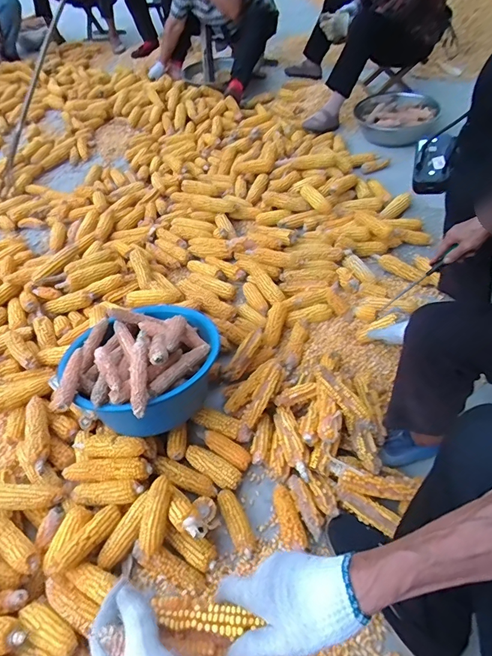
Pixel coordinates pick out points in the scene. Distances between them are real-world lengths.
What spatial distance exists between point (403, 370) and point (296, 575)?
0.401 metres

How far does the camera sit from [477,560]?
359 mm

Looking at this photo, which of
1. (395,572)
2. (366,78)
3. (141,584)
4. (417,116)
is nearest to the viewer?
(395,572)

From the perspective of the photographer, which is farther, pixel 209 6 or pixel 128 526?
pixel 209 6

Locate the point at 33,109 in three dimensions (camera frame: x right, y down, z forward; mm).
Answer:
(-1174, -1210, 2306)

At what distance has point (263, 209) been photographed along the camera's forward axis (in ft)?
5.201

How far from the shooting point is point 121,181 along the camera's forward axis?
5.564 feet

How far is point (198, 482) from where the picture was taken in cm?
89.0

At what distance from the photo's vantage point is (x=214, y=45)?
7.293 feet

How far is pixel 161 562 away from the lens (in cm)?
77.7

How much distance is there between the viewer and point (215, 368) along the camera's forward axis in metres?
1.065

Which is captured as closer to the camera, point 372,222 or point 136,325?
point 136,325

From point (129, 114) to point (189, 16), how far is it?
0.648 m

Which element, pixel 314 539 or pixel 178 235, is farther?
pixel 178 235

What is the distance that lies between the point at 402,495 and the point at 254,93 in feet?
6.727

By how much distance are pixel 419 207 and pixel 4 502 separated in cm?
150.2

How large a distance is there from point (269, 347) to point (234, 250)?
41.3 centimetres

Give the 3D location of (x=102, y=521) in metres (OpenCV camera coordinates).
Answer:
(-0.274, 0.371, 0.798)

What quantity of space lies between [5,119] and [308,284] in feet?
6.561

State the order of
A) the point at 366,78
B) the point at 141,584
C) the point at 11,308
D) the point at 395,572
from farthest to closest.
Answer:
the point at 366,78 > the point at 11,308 > the point at 141,584 > the point at 395,572

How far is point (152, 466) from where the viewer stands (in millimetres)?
899

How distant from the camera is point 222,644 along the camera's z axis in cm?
39.5

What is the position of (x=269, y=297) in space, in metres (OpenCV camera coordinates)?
(0.069, -0.089, 1.226)
